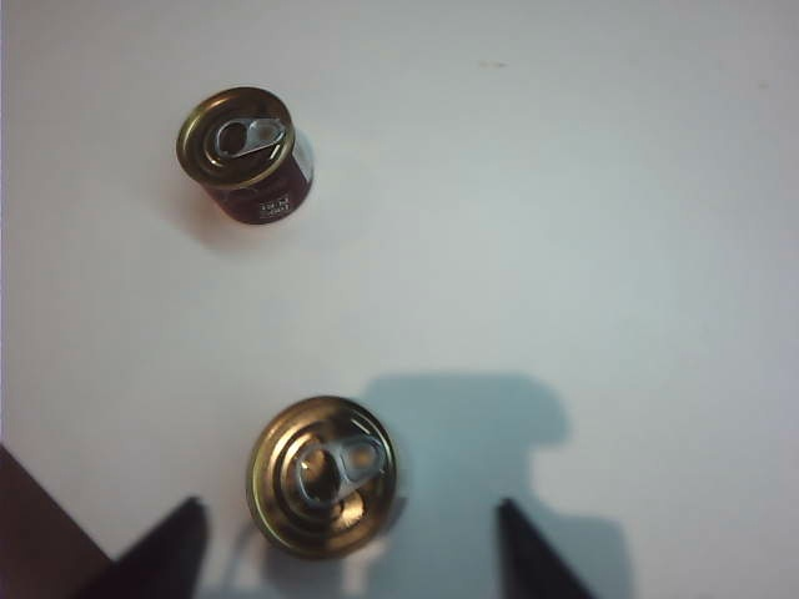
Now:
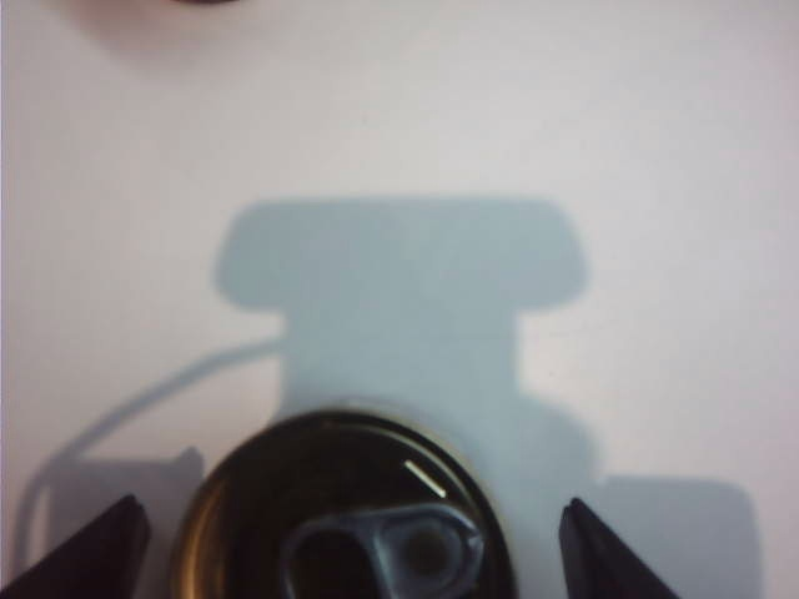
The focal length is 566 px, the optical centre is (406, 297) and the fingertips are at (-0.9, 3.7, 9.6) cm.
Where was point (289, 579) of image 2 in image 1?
[300, 476]
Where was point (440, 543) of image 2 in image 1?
[367, 452]
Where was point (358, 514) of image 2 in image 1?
[331, 442]
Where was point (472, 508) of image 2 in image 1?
[381, 438]
